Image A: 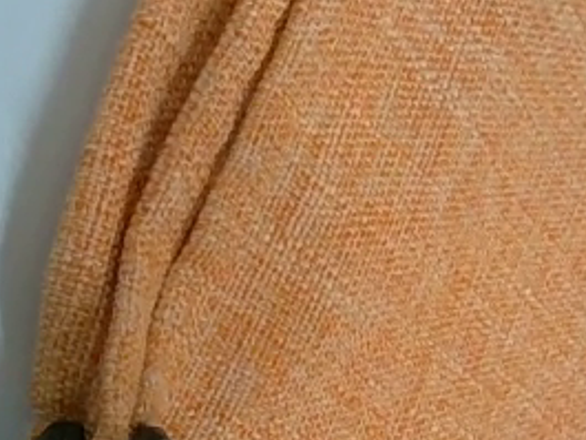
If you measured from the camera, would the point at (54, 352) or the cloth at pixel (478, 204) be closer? the point at (54, 352)
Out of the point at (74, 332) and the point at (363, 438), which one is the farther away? the point at (363, 438)
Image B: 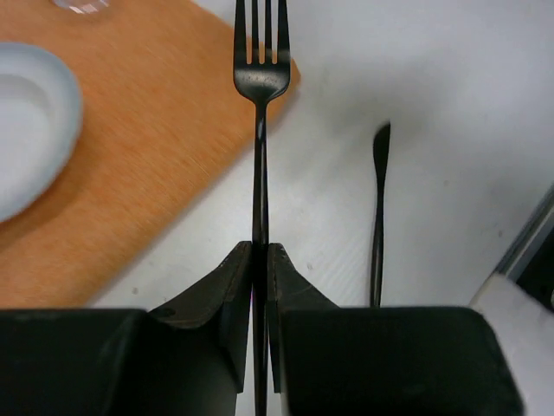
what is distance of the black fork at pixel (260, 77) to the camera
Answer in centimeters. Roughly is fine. 15cm
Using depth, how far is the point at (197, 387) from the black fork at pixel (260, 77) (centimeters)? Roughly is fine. 13cm
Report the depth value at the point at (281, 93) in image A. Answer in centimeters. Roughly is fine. 16cm
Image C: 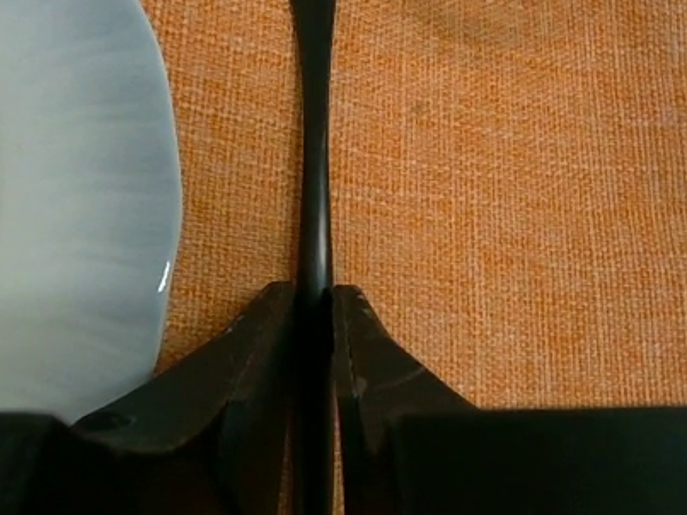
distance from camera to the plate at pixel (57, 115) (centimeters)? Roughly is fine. 11cm
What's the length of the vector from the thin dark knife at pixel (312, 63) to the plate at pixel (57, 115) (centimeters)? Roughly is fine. 6cm
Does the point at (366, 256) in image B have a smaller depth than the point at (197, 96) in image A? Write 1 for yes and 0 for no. 0
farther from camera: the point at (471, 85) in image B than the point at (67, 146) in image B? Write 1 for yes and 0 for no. 1
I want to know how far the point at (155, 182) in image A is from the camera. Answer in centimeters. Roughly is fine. 14cm
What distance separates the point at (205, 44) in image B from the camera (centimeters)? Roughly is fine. 36cm
